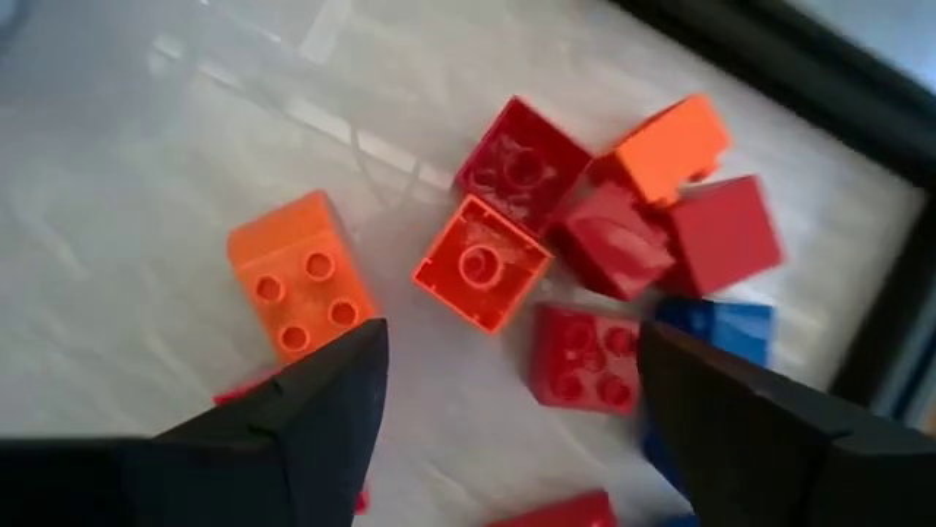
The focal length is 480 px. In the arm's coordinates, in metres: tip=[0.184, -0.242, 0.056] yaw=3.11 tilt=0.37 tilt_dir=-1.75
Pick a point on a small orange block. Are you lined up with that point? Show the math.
Small orange block: pixel (478, 271)
Spot straight below the gripper: (496, 325)
Offset right in the image ≈ -0.006 m
Offset up in the image ≈ 0.016 m
Image right, in the arm's axes = (cos(yaw), sin(yaw)) = (cos(3.11), sin(3.11)) = (-1.000, 0.032)
Image up, in the arm's axes = (-sin(yaw), cos(yaw)) = (-0.032, -1.000)
Move = offset right * image right + offset up * image up = -0.006 * (-1.000, 0.032) + 0.016 * (-0.032, -1.000) = (0.005, -0.016) m
Target = tip + move = (0.184, -0.242) + (0.005, -0.016) = (0.189, -0.258) m
Distance to move = sqrt(0.005^2 + (-0.016)^2) = 0.017 m
Lined up (within 0.02 m)? 0.017 < 0.02, so yes
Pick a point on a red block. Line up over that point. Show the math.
Red block: pixel (521, 170)
Spot straight below the gripper: (496, 325)
Offset right in the image ≈ 0.008 m
Offset up in the image ≈ 0.047 m
Image right, in the arm's axes = (cos(yaw), sin(yaw)) = (cos(3.11), sin(3.11)) = (-1.000, 0.032)
Image up, in the arm's axes = (-sin(yaw), cos(yaw)) = (-0.032, -1.000)
Move = offset right * image right + offset up * image up = 0.008 * (-1.000, 0.032) + 0.047 * (-0.032, -1.000) = (-0.010, -0.047) m
Target = tip + move = (0.184, -0.242) + (-0.010, -0.047) = (0.174, -0.289) m
Distance to move = sqrt((-0.010)^2 + (-0.047)^2) = 0.048 m
Lined up to begin with (within 0.02 m)? 0.048 >= 0.02, so no
